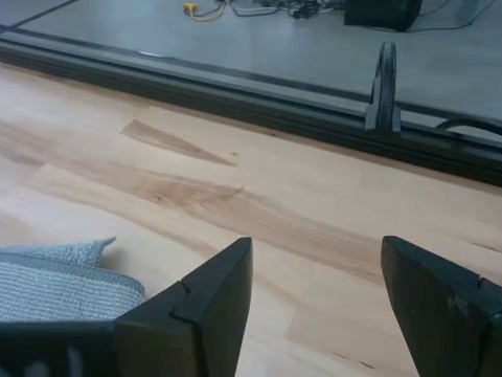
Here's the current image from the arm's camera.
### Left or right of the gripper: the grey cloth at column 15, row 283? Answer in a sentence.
I'd say left.

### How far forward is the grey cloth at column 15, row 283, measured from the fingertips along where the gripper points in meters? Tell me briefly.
0.04 m or so.

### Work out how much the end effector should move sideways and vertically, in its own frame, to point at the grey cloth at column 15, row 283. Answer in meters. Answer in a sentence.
Move the gripper 0.14 m to the left and 0.04 m down.

